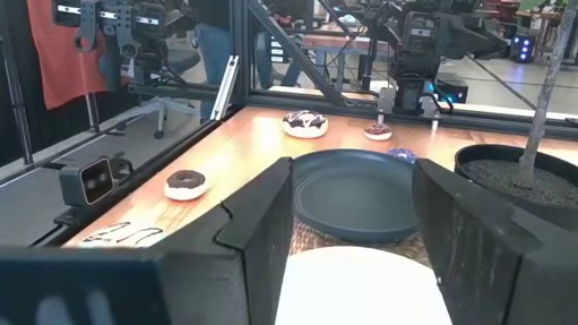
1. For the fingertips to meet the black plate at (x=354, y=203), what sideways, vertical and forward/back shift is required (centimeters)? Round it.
3 cm right, 19 cm down and 28 cm forward
